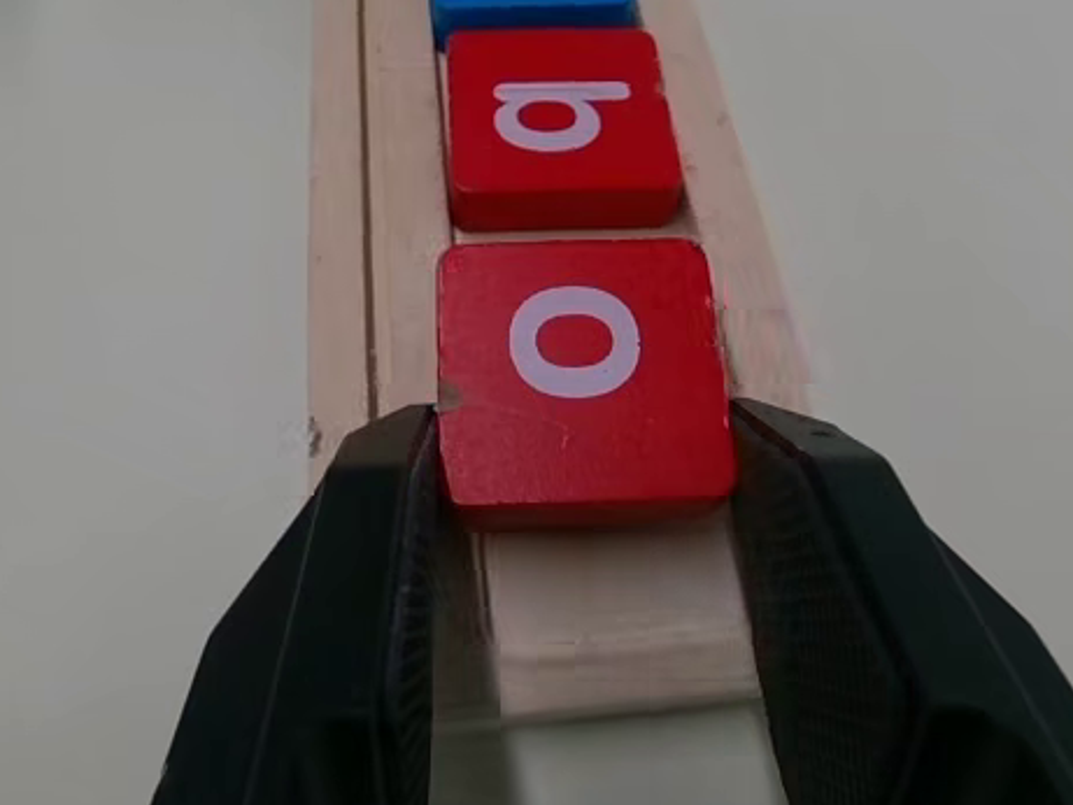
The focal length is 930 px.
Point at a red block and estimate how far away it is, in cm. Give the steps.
Pixel: (580, 364)
Edges: (440, 388), (724, 377)
Size in the image = sqrt((724 - 440)^2 + (388 - 377)^2) = 284 px
True size ≈ 2.9 cm
Depth = focal length * true size / size in the image = 930 * 2.9 / 284 = 9.5 cm
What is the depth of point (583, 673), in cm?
9.7
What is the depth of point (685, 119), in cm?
13.7
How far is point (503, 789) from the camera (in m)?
0.098
